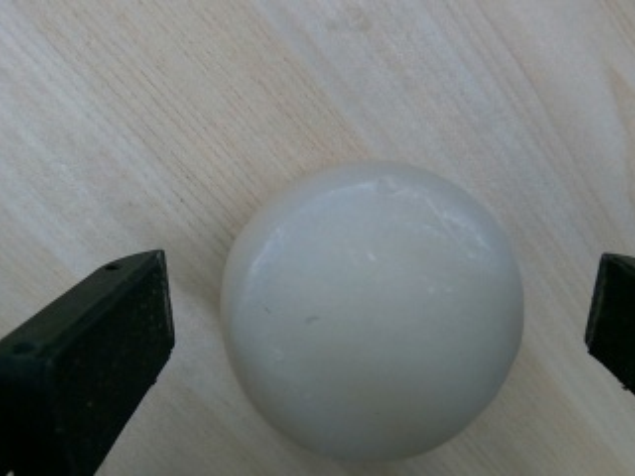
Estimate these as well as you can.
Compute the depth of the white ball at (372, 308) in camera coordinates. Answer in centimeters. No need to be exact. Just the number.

9

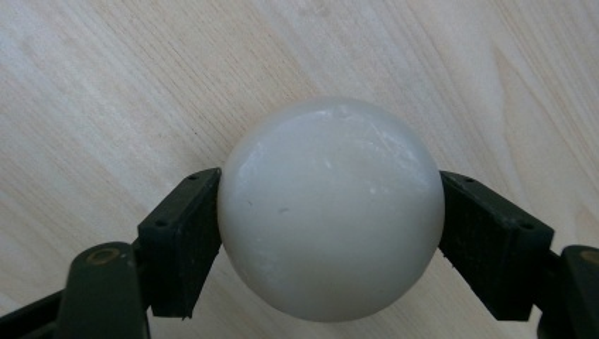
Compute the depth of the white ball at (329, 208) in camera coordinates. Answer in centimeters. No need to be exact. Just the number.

7

